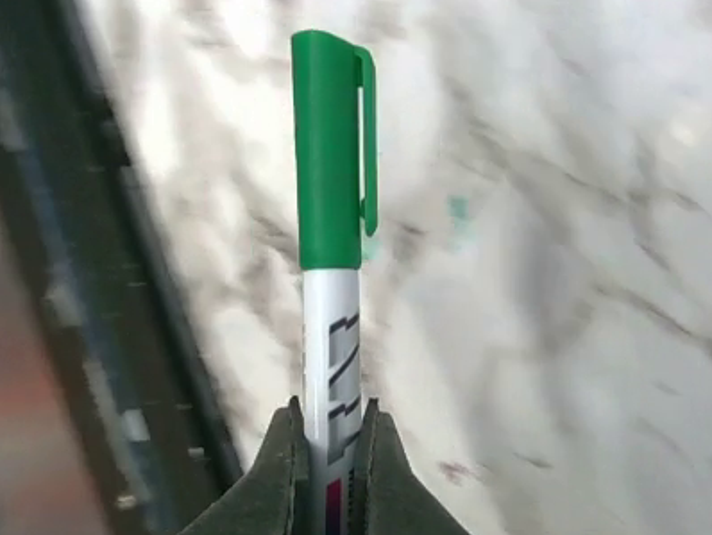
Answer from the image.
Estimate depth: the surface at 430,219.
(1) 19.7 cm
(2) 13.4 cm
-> 1
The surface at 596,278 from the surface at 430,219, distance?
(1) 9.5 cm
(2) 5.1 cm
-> 2
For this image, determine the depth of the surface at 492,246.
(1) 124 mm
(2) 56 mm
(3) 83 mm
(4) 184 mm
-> 4
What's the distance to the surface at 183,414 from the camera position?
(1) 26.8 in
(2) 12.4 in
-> 2
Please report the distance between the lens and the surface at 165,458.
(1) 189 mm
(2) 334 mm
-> 2
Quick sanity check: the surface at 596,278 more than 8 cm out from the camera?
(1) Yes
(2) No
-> 1
